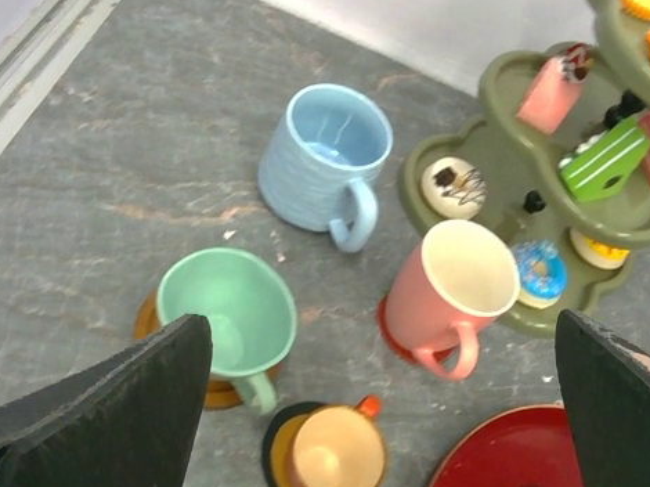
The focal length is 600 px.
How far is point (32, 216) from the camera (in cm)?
44.5
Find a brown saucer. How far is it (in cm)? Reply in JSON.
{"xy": [221, 399], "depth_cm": 41.9}
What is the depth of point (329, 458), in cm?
37.7
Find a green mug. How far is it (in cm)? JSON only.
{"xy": [221, 285], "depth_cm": 43.1}
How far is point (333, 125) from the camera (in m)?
0.524
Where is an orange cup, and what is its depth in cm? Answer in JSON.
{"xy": [336, 465], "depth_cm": 37.7}
